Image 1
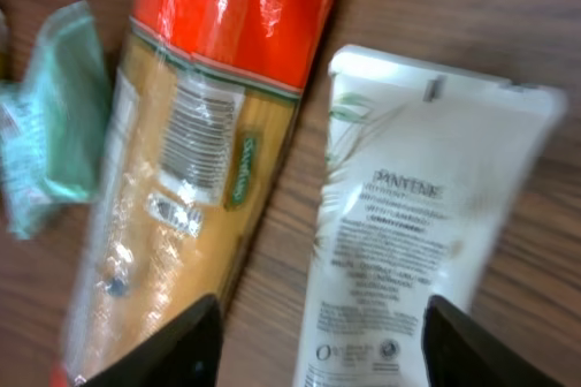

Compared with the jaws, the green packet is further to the left in the image.
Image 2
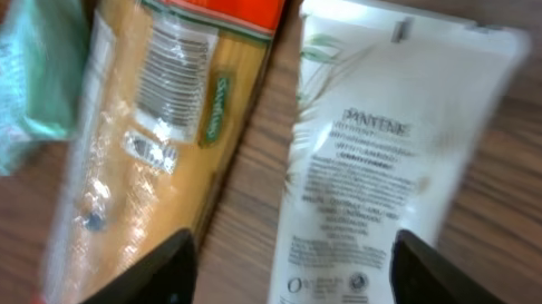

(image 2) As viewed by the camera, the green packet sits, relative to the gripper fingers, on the left.
